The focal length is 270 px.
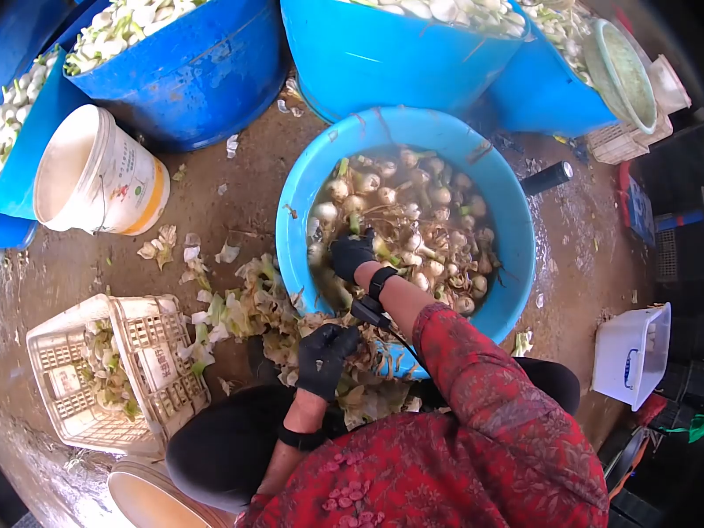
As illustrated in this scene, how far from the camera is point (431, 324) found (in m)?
0.334

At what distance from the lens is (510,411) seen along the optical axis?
0.180 meters

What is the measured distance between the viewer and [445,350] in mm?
302

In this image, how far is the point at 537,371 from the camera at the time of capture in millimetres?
311

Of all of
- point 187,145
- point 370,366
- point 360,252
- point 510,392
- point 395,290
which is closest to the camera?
point 510,392

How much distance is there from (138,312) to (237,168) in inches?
17.92

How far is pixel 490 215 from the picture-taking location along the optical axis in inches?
23.71

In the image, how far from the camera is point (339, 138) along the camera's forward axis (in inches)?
20.19

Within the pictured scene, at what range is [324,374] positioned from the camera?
300 millimetres

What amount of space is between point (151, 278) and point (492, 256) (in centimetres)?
91.8

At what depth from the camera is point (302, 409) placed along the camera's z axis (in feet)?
0.948

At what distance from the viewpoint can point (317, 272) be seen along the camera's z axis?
562 mm

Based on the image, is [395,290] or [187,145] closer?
[395,290]

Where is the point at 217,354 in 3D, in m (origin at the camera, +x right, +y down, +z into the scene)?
(-0.360, 0.243, 0.638)

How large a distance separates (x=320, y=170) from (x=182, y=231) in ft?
1.387

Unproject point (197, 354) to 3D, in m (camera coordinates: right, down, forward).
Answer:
(-0.403, 0.236, 0.600)

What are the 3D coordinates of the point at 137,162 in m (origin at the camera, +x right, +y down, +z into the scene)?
(-0.508, -0.256, 0.466)

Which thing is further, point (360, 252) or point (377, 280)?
point (360, 252)

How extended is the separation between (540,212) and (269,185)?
82.8 centimetres

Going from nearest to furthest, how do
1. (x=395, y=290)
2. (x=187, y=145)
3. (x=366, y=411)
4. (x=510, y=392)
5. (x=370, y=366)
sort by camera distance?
(x=510, y=392), (x=395, y=290), (x=370, y=366), (x=366, y=411), (x=187, y=145)

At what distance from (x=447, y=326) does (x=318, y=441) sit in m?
0.217

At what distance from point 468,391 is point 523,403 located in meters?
0.065

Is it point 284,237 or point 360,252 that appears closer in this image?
point 284,237
